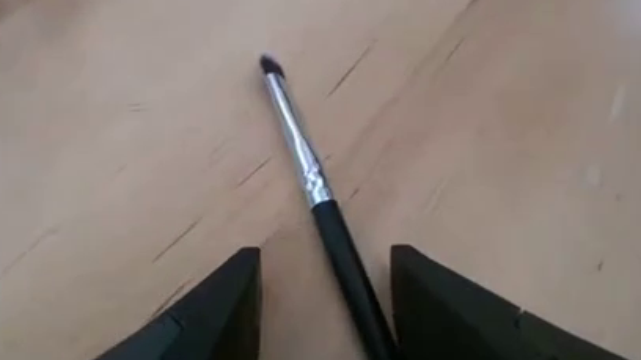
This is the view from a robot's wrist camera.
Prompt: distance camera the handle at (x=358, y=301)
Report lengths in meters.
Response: 0.105 meters.

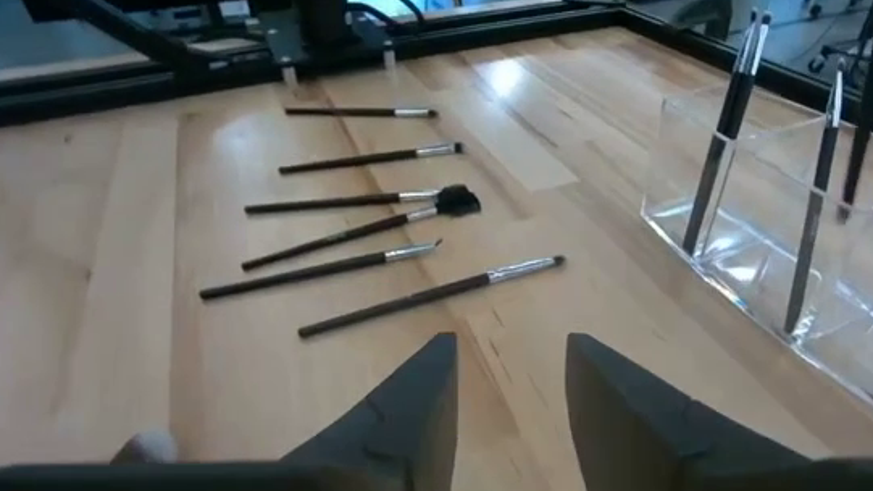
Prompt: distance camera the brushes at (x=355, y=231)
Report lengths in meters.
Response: 0.330 meters.

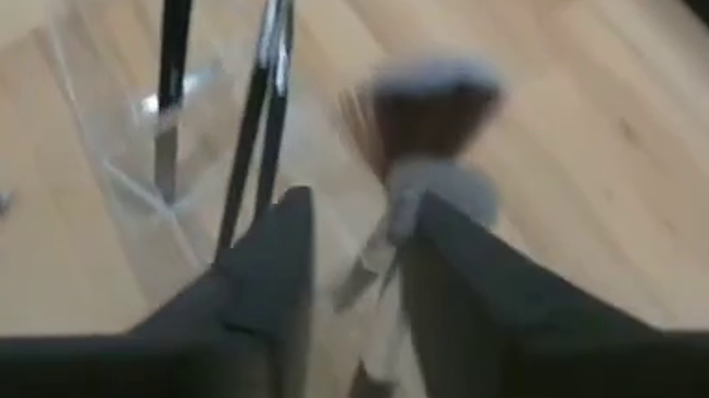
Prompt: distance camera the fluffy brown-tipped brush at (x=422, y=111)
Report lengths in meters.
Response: 0.129 meters.

